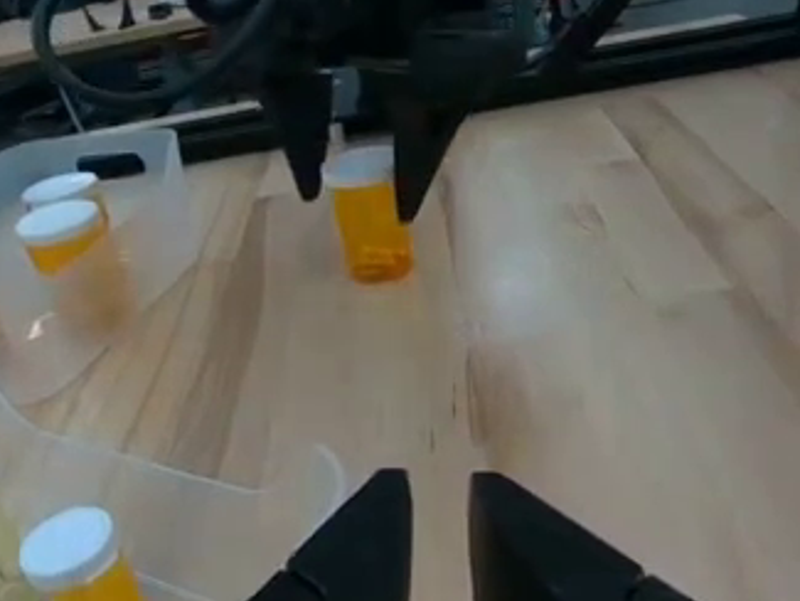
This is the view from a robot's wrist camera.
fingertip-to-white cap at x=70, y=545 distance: 0.149 m.
